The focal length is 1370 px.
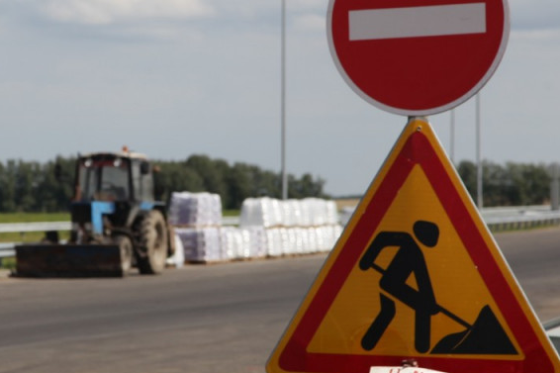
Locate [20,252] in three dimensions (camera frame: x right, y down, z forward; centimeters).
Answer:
(-536, 137, 2801)

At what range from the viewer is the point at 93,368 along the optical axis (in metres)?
13.2

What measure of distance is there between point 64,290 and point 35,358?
411 inches

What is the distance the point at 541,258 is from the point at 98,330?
65.0 feet

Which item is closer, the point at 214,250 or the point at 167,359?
the point at 167,359

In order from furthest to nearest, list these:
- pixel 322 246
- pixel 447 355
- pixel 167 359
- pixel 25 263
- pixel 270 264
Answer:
pixel 322 246
pixel 270 264
pixel 25 263
pixel 167 359
pixel 447 355

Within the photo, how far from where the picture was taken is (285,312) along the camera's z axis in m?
20.0

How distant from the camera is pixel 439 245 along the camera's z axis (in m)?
4.01

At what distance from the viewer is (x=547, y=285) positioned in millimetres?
25867

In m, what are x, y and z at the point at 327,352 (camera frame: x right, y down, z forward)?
(0.14, 0.49, 4.04)

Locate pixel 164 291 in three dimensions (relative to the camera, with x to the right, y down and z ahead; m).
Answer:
(-2.04, 1.86, 24.16)

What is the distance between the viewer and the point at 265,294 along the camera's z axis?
2353 centimetres

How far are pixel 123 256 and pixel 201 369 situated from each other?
569 inches

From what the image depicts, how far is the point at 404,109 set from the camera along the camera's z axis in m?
4.18

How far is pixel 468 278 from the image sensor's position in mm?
3978

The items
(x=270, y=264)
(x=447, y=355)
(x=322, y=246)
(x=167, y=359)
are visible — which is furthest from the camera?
(x=322, y=246)

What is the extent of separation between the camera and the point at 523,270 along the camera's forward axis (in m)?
30.2

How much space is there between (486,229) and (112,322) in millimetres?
14499

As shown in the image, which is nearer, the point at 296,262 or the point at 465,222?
the point at 465,222

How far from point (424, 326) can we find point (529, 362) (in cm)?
31

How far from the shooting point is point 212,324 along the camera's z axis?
18.0 metres

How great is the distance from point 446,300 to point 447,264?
11 cm
